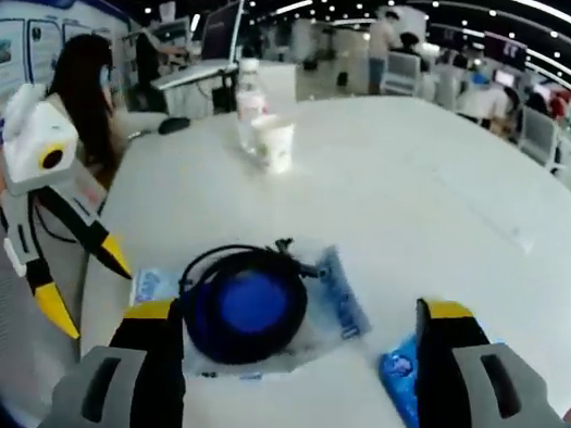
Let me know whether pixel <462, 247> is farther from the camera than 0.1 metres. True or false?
True.
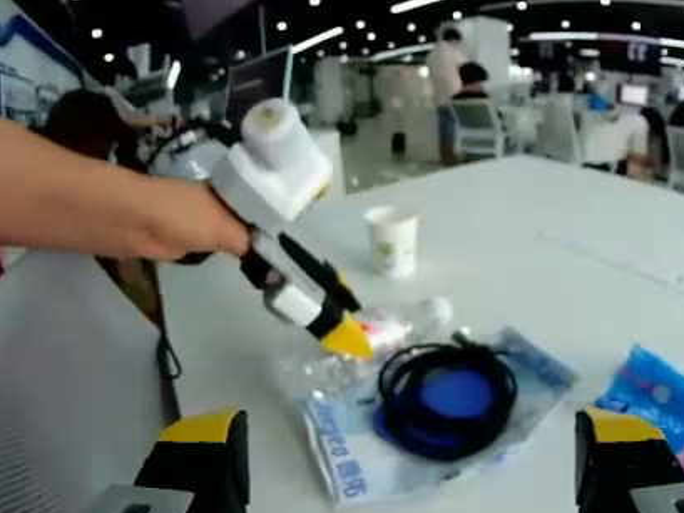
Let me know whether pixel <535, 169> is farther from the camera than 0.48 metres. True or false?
True.
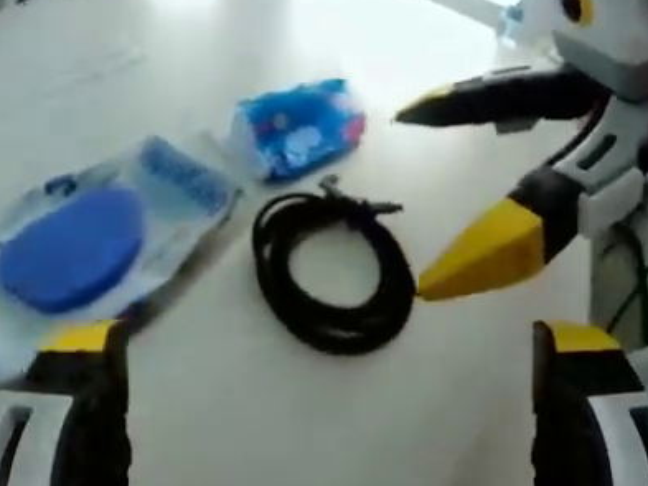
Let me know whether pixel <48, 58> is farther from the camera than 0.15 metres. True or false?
True.
